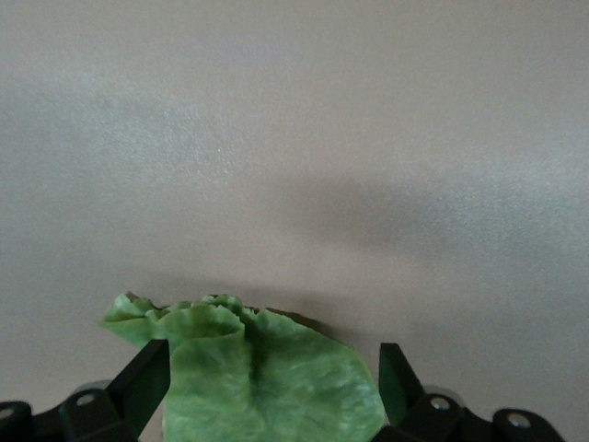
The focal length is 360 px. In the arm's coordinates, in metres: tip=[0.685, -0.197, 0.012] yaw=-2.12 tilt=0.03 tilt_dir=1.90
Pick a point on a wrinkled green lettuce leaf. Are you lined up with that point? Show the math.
Wrinkled green lettuce leaf: pixel (256, 377)
Where the gripper would land: (276, 348)
Error right in the picture ≈ -0.011 m
Error up in the picture ≈ -0.016 m
Picture right, in the arm's axes = (cos(yaw), sin(yaw)) = (cos(-2.12), sin(-2.12)) = (-0.522, -0.853)
Picture up, in the arm's axes = (-sin(yaw), cos(yaw)) = (0.853, -0.522)
Move = error right * picture right + error up * picture up = -0.011 * (-0.522, -0.853) + (-0.016) * (0.853, -0.522) = (-0.008, 0.018) m
New position = tip + move = (0.685, -0.197) + (-0.008, 0.018) = (0.677, -0.179) m
Length of the move = sqrt((-0.008)^2 + 0.018^2) = 0.01970 m
Lined up (within 0.02 m)? 0.01970 < 0.02, so yes
